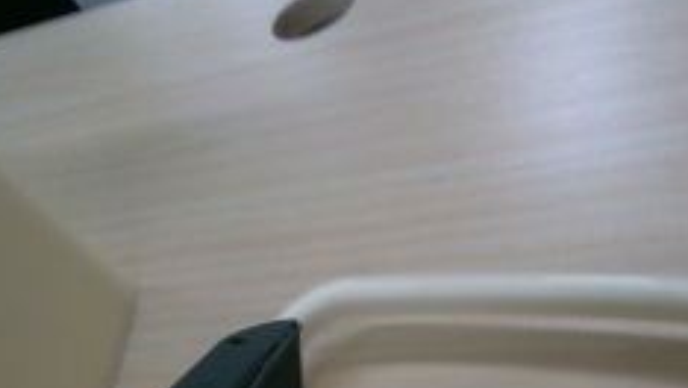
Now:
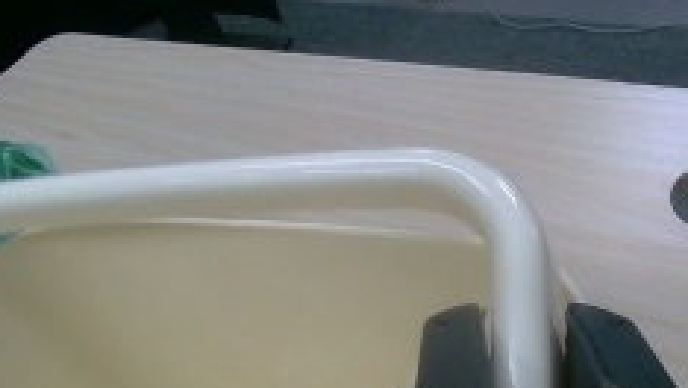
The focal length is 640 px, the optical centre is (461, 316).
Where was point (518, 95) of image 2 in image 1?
[166, 1]
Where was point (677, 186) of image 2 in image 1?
[283, 18]
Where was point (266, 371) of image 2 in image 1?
out of view
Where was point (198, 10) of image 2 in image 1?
hidden
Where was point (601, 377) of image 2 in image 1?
on the gripper
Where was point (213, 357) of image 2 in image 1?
out of view
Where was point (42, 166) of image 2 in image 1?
out of view
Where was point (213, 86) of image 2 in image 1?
out of view
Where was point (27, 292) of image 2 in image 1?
out of view
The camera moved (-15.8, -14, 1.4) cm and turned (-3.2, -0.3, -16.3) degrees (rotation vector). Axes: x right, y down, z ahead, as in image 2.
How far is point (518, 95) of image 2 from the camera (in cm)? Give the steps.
Same point in image 1: (166, 1)
Lens distortion: small
With the camera's turn undone = (166, 1) rotated by (3.2, 0.3, 16.3) degrees = (269, -117)
Disparity in x = 269 - 518 = -249 px
Pixels from centre = 269 - 461 = -192 px
Depth = (focal length · move right - pixels from centre · move ahead) / disparity = (640 · (-15.8) - (-192) · 1.4) / (-249) = (-10112 - (-268.8)) / (-249) = -9843.2 / (-249) = 39.5 cm
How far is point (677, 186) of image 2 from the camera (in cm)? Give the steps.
Same point in image 1: (283, 18)
Lens distortion: small
With the camera's turn undone = (283, 18) rotated by (3.2, 0.3, 16.3) degrees = (380, -65)
Disparity in x = 380 - 677 = -297 px
Pixels from centre = 380 - 461 = -81 px
Depth = (focal length · move right - pixels from centre · move ahead) / disparity = (640 · (-15.8) - (-81) · 1.4) / (-297) = (-10112 - (-113.4)) / (-297) = -9998.6 / (-297) = 33.7 cm
